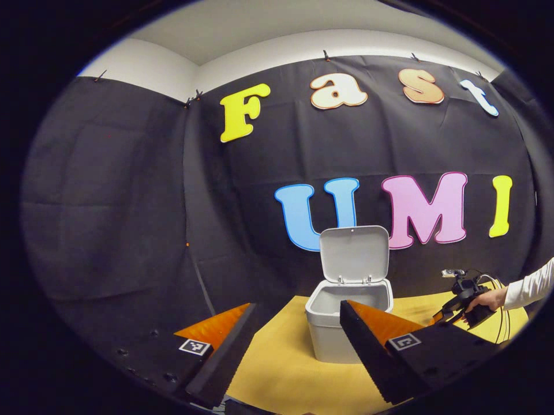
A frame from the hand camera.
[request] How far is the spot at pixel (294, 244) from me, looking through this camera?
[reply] Estimated at 76.8 cm.
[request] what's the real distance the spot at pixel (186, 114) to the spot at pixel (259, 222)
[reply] Just about 82.2 cm.
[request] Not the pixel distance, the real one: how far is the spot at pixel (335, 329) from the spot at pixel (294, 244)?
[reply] Roughly 46.8 cm.
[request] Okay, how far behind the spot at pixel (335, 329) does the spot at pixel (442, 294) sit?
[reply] Close to 16.9 cm.
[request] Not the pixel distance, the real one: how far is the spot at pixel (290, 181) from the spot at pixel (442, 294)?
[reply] Around 94.3 cm, point to point.
